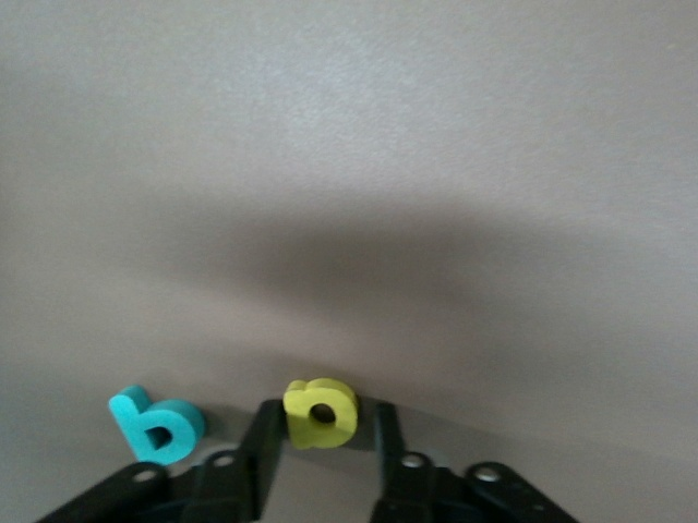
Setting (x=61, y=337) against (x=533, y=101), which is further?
(x=61, y=337)

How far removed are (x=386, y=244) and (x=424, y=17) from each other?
6.8cm

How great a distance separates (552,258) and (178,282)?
0.12 metres

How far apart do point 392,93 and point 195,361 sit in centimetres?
11.2

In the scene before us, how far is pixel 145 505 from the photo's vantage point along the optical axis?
104 millimetres

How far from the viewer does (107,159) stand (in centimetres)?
13.7

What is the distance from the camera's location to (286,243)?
14.0 centimetres

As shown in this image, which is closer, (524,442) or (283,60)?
(283,60)

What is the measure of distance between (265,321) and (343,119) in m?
0.07

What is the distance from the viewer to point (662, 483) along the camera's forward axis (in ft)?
0.50

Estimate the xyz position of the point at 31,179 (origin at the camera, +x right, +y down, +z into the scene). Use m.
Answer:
(-0.107, -0.029, 0.139)

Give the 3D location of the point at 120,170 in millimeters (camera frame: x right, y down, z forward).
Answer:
(-76, -31, 137)

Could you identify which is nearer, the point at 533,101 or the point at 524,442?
the point at 533,101

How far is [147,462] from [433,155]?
12.1 cm

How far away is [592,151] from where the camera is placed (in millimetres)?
129

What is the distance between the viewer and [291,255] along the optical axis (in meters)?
0.14

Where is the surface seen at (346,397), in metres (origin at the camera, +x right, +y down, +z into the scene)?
(-0.002, 0.045, 0.144)

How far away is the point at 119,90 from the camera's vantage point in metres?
0.13

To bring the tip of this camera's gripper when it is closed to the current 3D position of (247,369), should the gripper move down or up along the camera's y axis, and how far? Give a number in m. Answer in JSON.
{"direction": "up", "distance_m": 0.025}

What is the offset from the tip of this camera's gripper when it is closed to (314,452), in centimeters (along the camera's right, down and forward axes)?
(-0.4, 0.7, -0.8)

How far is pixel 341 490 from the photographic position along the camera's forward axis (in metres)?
0.16

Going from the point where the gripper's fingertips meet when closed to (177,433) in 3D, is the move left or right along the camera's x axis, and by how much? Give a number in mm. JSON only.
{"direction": "left", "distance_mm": 53}

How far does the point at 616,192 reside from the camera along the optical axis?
0.13 metres

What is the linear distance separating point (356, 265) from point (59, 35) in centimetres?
11.6

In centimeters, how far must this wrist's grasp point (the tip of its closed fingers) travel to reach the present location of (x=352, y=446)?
1.5
